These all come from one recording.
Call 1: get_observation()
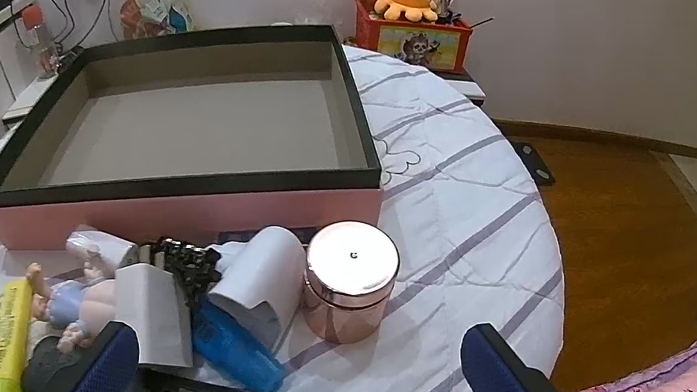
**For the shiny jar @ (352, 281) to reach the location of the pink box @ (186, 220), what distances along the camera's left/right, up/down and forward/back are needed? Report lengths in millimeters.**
left 93 / up 27 / forward 56

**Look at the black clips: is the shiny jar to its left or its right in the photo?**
right

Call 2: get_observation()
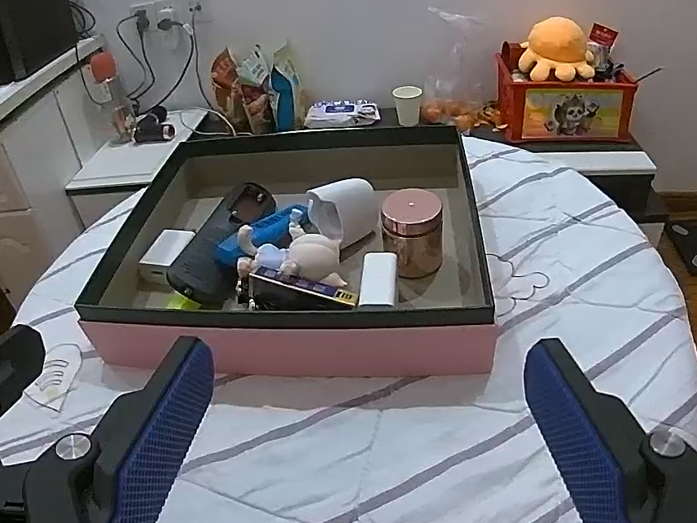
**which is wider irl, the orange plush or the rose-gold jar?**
orange plush

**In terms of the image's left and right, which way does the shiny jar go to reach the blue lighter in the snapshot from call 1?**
left

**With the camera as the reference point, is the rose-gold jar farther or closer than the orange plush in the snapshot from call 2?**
closer

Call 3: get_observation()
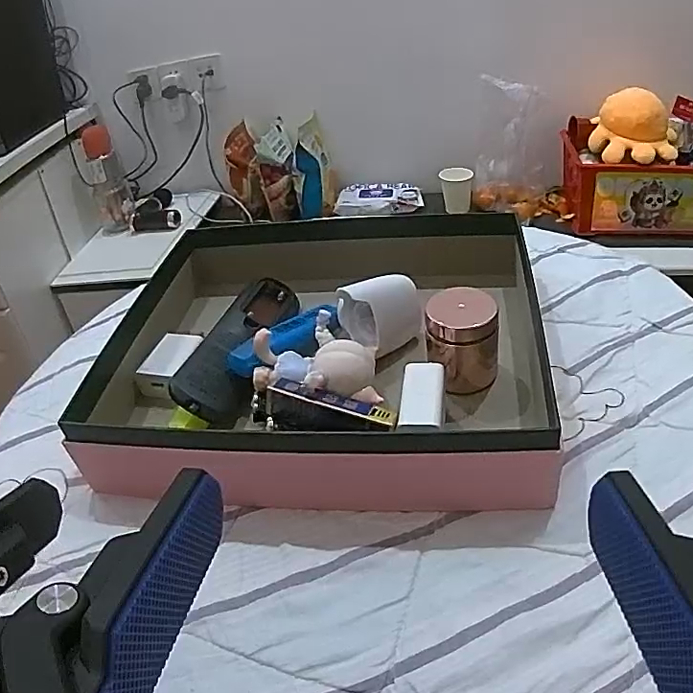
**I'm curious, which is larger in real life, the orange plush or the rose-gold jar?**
orange plush

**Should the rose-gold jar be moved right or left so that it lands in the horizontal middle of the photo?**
left

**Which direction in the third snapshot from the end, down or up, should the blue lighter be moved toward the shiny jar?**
up

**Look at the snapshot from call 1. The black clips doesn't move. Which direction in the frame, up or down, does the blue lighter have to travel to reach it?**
up

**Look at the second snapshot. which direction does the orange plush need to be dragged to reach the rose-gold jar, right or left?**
left

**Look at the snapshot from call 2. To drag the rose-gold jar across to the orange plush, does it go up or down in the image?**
up

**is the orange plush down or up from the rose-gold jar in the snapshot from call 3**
up

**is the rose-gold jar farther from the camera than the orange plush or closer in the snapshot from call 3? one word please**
closer

